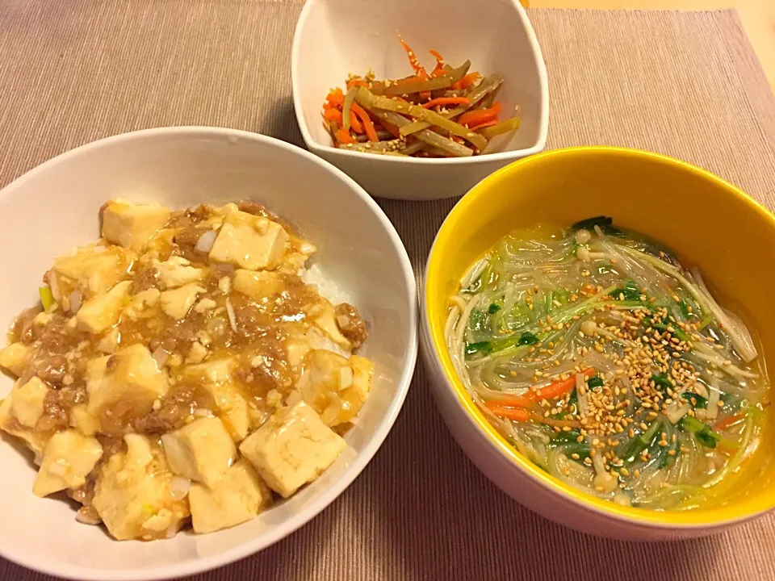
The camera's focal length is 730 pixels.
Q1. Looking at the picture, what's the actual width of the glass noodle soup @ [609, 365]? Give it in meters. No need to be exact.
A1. About 0.11 metres.

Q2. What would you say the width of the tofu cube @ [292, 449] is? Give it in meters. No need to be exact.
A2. It measures about 0.03 metres.

